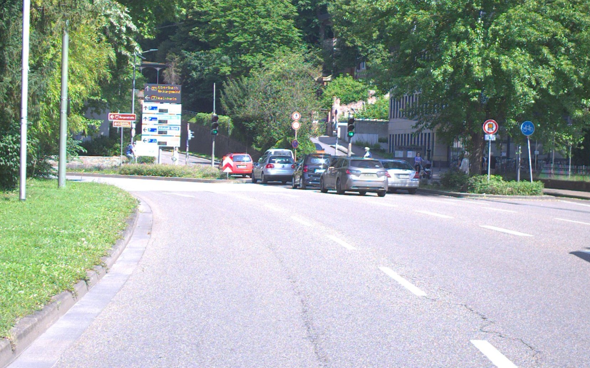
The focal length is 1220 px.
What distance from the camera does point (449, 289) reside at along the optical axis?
13364mm

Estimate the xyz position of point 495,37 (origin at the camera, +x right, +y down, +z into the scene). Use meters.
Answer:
(8.03, -5.83, 48.63)

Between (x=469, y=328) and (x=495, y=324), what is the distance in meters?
0.28

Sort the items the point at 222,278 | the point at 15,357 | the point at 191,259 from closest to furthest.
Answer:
the point at 15,357
the point at 222,278
the point at 191,259

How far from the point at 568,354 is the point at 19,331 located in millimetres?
4087

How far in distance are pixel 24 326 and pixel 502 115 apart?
47126mm

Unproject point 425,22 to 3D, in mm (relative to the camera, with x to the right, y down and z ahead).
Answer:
(5498, -6781, 51435)

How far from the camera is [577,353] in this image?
30.6ft

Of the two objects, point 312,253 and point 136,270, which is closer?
point 136,270

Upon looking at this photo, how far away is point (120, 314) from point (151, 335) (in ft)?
3.81

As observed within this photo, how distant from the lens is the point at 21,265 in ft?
44.1

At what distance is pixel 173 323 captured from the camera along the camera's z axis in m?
10.6

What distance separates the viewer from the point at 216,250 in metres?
18.2

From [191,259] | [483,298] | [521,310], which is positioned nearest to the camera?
[521,310]

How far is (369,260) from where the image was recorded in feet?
54.7

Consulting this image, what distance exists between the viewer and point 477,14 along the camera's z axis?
162 ft

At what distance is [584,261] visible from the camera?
17.0 m

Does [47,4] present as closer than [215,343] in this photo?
No

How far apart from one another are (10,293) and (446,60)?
39.9 meters

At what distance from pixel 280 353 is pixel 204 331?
4.87 feet

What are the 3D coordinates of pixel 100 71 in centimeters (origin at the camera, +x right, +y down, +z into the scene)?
(-752, -432, 4711)

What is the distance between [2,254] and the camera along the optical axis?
1470cm

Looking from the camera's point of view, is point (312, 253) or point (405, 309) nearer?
point (405, 309)
